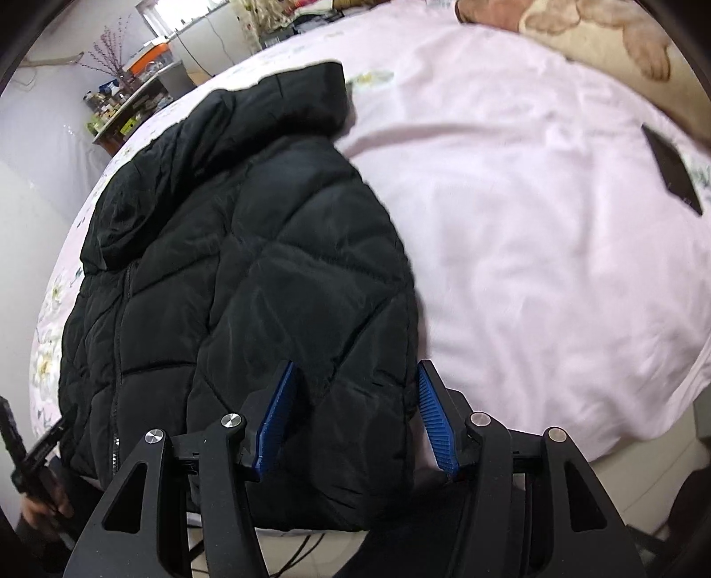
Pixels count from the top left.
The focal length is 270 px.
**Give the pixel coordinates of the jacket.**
(249, 266)

